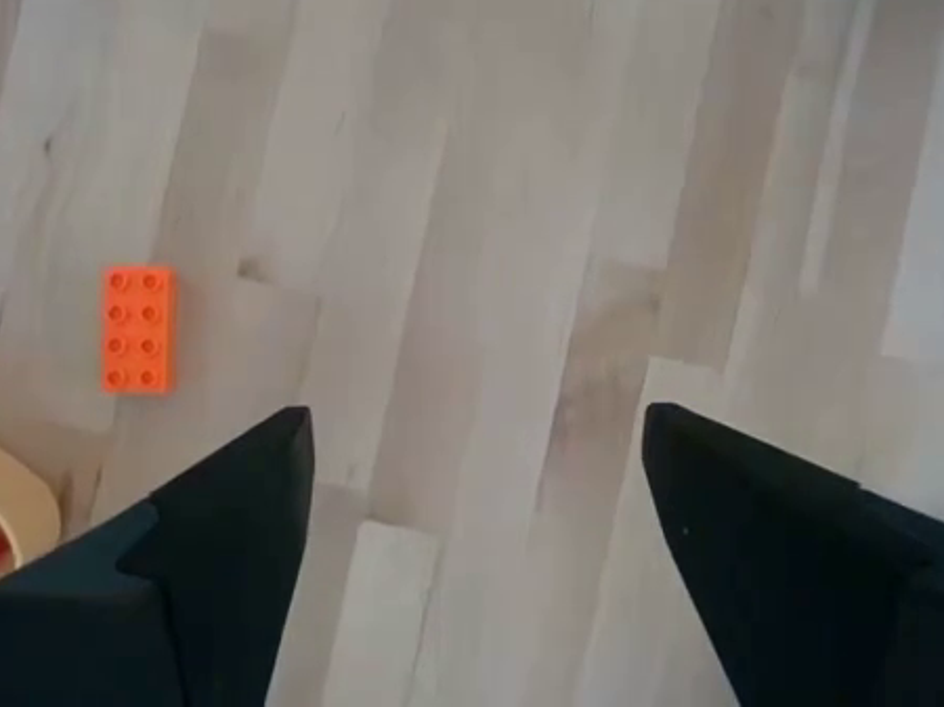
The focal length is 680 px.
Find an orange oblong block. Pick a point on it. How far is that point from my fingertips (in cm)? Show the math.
Where the fingertips would meet: at (474, 446), depth ≈ 10.9 cm
Orange oblong block: at (137, 286), depth ≈ 34.3 cm
Forward = object depth - fingertip depth = 34.3 - 10.9 = 23.4 cm
Right of the fingertips ≈ -14.7 cm
Down from the fingertips ≈ -4.1 cm
Distance = √(forward² + right² + down²) = √(23.4² + (-14.7)² + (-4.1)²) = 27.9 cm
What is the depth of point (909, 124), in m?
0.41
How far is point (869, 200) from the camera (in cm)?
40.4
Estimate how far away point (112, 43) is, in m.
0.36
